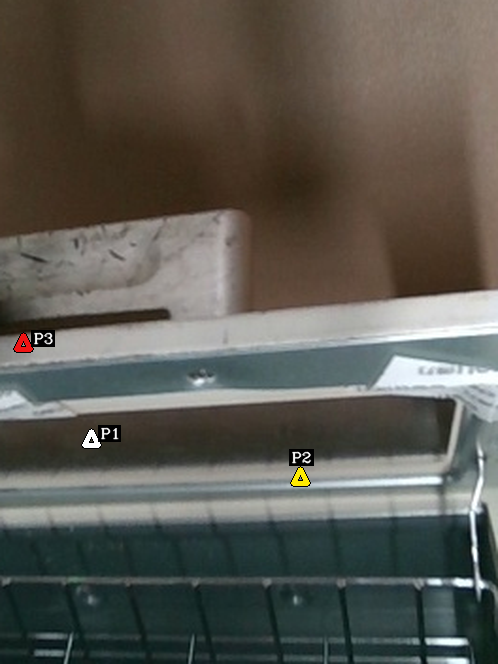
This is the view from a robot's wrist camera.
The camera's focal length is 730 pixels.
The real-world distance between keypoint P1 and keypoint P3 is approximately 0.20 m.
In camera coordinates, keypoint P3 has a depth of 0.13 m.
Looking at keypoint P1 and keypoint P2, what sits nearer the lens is keypoint P2.
